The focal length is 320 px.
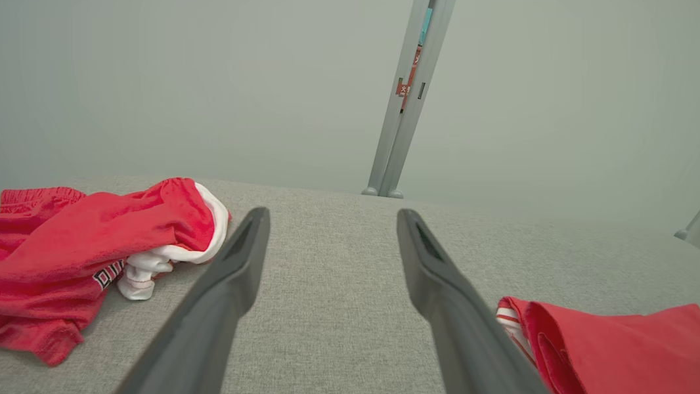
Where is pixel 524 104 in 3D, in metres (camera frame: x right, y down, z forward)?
(0.388, -0.207, 0.741)

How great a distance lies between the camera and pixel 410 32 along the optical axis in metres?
0.638

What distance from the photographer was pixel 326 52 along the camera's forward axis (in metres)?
0.630

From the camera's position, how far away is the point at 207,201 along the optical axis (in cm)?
31.5

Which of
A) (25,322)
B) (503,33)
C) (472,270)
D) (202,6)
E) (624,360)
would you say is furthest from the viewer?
(503,33)

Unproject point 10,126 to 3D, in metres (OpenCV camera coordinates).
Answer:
(-0.719, -0.152, 0.598)

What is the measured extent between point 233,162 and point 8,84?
46.9cm

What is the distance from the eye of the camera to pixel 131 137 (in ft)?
2.130

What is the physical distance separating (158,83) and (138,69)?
0.043 m

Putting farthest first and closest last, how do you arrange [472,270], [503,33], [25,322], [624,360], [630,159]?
[630,159]
[503,33]
[472,270]
[624,360]
[25,322]

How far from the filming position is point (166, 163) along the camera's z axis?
0.688m

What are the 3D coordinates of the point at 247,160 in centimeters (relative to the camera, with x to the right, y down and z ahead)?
(-23.2, -8.3, 71.2)

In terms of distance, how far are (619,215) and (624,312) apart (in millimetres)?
778

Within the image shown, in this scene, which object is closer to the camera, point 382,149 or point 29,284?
point 29,284

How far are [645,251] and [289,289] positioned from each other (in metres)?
0.540

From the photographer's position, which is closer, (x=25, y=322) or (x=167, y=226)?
(x=25, y=322)

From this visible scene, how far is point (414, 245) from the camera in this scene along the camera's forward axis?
8.9 cm

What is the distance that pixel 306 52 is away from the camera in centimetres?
62.5

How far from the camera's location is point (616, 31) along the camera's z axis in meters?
0.692

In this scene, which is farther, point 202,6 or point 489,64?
point 489,64

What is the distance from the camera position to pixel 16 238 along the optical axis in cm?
21.4

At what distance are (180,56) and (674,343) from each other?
30.56 inches

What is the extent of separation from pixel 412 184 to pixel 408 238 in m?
0.727
